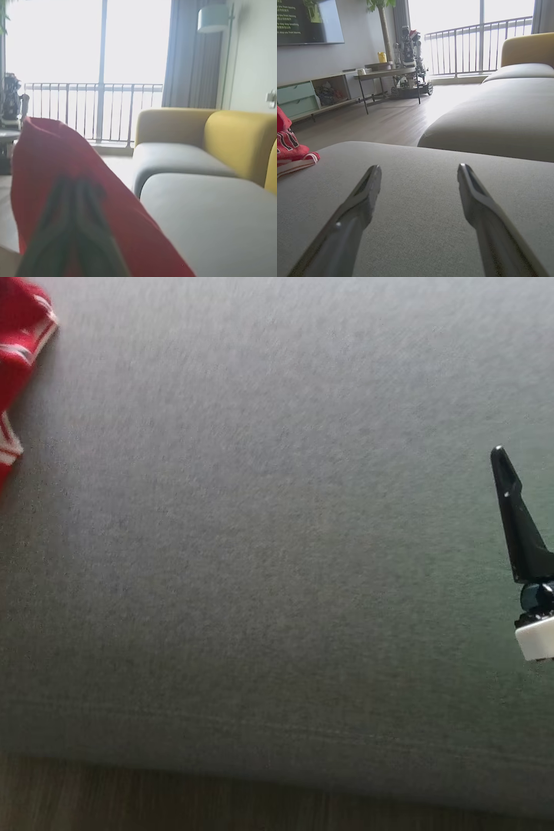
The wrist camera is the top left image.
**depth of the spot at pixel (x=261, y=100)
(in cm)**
approximately 252.5cm

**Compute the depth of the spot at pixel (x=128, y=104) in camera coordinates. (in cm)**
approximately 395.5cm

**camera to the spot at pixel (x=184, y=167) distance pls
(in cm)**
approximately 176.6cm

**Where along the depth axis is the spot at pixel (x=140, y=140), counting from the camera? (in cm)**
approximately 287.3cm

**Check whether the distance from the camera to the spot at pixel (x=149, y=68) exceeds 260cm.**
yes

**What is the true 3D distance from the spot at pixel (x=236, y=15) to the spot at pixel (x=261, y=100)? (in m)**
approximately 1.241m

